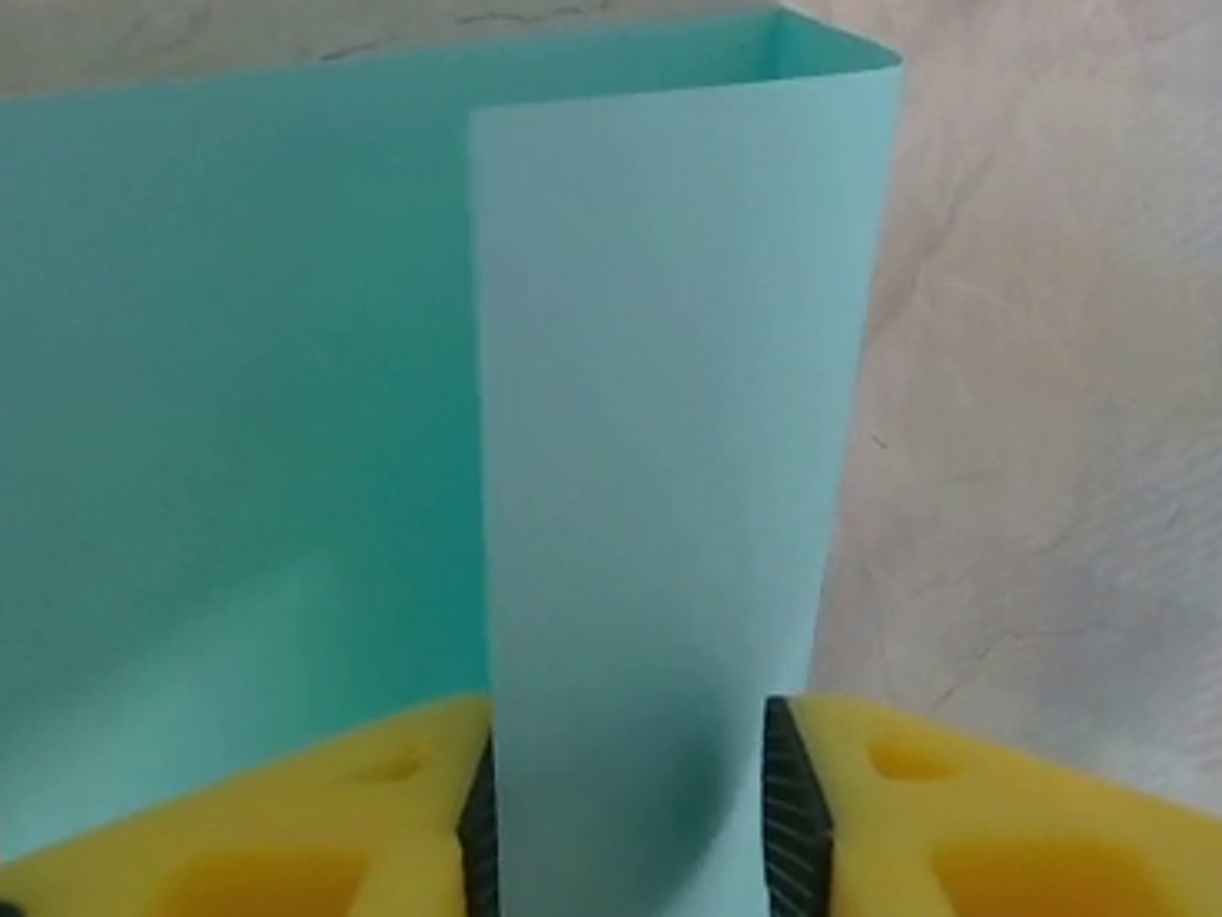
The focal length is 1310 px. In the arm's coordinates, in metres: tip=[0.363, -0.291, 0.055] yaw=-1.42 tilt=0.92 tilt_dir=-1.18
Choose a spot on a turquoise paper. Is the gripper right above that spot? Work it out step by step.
Turquoise paper: at (237, 480)
Spot straight below the gripper: (630, 753)
Error right in the picture ~ -0.009 m
Error up in the picture ~ 0.015 m
Picture right, in the arm's axes = (cos(yaw), sin(yaw)) = (cos(-1.42), sin(-1.42)) = (0.150, -0.989)
Picture up, in the arm's axes = (-sin(yaw), cos(yaw)) = (0.989, 0.150)
Move = error right * picture right + error up * picture up = -0.009 * (0.150, -0.989) + 0.015 * (0.989, 0.150) = (0.013, 0.011) m
New position = tip + move = (0.363, -0.291) + (0.013, 0.011) = (0.376, -0.280) m
Distance to move = sqrt(0.013**2 + 0.011**2) = 0.017 m
Lined up (within 0.02 m)? 0.017 < 0.02, so yes
